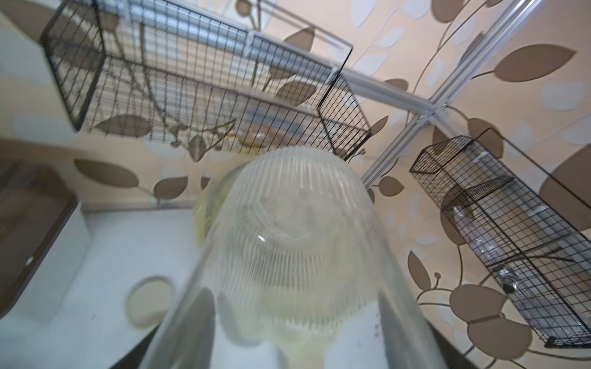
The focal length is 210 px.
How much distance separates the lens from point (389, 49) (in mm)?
436

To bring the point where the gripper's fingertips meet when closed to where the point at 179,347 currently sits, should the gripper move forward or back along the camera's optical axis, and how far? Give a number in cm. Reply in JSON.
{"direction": "back", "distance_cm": 2.3}

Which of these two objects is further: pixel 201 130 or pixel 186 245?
pixel 186 245

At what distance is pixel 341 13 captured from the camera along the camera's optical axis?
35.6 centimetres

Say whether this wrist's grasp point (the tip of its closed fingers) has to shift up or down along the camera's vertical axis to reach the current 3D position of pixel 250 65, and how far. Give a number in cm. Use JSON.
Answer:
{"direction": "up", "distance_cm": 25.1}

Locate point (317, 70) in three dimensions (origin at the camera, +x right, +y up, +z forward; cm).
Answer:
(4.3, 20.1, 38.9)

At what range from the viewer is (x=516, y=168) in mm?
451

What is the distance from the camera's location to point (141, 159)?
0.446 m

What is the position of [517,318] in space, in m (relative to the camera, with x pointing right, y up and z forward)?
(0.491, -0.277, 0.452)

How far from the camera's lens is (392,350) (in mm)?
86

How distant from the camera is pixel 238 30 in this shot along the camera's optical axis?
308 millimetres

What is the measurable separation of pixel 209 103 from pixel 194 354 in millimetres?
405

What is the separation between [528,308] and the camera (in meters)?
0.332

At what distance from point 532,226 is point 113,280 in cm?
84.4

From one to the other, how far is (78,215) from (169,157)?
179 mm

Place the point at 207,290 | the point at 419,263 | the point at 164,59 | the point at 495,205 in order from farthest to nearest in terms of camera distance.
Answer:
the point at 419,263
the point at 495,205
the point at 164,59
the point at 207,290

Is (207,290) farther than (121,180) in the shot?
No

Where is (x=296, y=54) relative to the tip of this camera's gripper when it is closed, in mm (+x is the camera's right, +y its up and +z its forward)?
(4, 263, 264)

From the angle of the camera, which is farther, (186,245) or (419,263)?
(419,263)

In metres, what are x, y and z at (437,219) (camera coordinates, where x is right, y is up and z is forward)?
(0.416, -0.097, 0.599)

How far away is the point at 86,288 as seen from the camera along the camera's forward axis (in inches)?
15.06

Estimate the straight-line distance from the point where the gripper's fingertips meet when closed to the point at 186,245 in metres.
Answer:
0.489

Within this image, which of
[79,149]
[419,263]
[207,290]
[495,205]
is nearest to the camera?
[207,290]

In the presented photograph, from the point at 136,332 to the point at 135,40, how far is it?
1.503 feet

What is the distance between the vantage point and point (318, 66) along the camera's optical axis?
0.382 metres

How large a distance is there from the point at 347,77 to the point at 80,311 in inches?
25.62

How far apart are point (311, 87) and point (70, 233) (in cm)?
49.8
